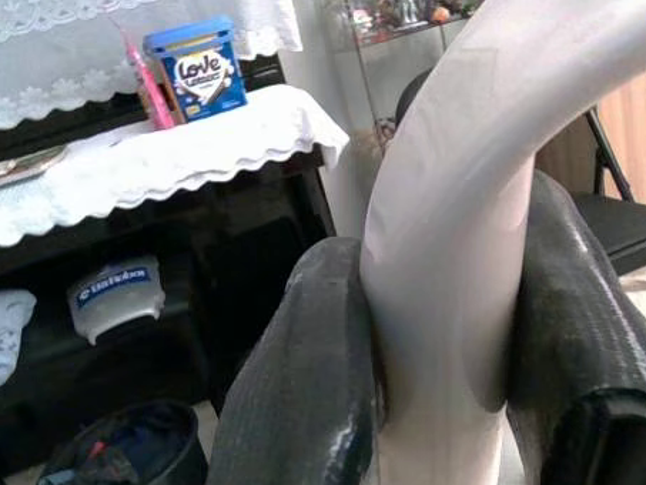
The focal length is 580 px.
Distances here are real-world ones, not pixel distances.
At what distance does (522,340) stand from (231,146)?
107.9cm

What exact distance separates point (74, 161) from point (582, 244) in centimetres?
114.9

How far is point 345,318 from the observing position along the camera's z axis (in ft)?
0.230

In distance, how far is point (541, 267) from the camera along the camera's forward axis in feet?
0.231

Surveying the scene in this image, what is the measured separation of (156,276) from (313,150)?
1.303 feet

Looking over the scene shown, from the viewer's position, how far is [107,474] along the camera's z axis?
981 mm

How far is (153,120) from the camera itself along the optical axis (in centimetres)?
118.3

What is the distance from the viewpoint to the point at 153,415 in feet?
3.610

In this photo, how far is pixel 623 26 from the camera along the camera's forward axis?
0.074 m

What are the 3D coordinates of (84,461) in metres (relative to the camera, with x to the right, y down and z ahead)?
(-0.411, 0.380, 1.030)

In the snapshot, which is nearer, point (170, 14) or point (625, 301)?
point (625, 301)

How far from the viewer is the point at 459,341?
6.9 cm

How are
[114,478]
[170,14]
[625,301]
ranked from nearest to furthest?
[625,301], [114,478], [170,14]

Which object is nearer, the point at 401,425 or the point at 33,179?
the point at 401,425

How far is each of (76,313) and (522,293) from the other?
3.834 feet

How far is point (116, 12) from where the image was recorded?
1.244 m

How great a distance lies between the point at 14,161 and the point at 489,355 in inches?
50.73

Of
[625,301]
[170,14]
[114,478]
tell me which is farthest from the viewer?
[170,14]

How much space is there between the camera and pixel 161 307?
110.7cm

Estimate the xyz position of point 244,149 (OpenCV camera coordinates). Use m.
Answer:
(-0.145, -0.176, 1.116)

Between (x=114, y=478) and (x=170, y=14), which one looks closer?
(x=114, y=478)

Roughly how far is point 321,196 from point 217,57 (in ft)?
1.110

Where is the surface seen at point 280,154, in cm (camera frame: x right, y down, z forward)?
(-7.9, -16.8, 112.9)
